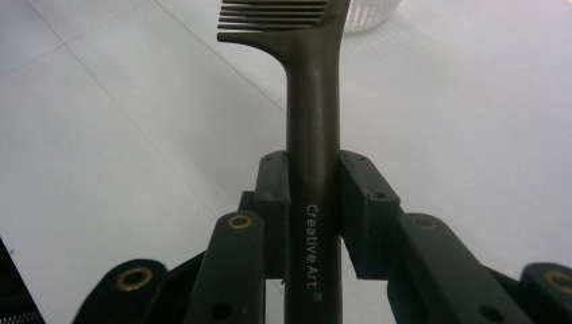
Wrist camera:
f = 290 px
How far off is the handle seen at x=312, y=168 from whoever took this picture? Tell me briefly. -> The camera is separated from the handle seen at x=312, y=168 by 0.088 metres.
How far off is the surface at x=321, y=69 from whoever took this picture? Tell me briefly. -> The camera is separated from the surface at x=321, y=69 by 0.088 metres.
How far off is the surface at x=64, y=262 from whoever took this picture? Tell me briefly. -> The camera is separated from the surface at x=64, y=262 by 0.183 metres.
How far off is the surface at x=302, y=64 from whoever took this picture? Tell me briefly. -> The camera is separated from the surface at x=302, y=64 by 0.088 metres.
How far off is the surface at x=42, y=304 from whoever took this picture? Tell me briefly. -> The camera is separated from the surface at x=42, y=304 by 0.172 metres.
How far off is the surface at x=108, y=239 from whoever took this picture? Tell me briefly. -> The camera is separated from the surface at x=108, y=239 by 0.189 metres.
